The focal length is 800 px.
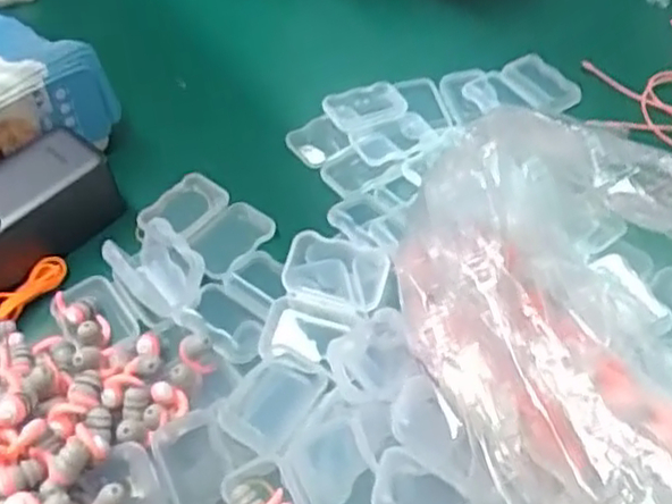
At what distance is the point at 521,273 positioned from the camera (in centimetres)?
39.6

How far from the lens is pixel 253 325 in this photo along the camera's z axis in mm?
452

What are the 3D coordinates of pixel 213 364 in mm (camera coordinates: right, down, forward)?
(-65, 60, 430)

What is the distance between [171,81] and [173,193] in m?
0.425

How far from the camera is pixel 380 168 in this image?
51.7 centimetres

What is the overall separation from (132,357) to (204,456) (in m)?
0.067

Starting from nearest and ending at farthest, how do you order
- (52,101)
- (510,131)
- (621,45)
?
(510,131), (52,101), (621,45)

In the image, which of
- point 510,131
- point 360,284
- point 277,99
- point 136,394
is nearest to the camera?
point 510,131

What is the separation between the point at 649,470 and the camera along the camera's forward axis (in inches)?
10.58

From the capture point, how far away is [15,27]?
56.9 cm

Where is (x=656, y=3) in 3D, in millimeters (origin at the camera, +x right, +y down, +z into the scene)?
(256, -198, 626)

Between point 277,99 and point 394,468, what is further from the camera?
point 277,99

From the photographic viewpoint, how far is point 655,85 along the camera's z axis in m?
0.568

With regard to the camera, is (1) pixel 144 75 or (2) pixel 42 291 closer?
(2) pixel 42 291

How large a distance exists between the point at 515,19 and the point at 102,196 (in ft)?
1.351

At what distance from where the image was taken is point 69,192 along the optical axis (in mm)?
483

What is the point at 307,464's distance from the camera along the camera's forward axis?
38.4cm

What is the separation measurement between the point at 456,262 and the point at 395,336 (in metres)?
0.097

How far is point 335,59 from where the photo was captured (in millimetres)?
854

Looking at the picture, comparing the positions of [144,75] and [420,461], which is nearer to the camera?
[420,461]

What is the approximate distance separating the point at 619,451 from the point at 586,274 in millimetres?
147

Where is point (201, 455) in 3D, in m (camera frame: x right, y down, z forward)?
(-0.070, 0.106, 0.425)

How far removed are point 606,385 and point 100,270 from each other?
29.6 centimetres
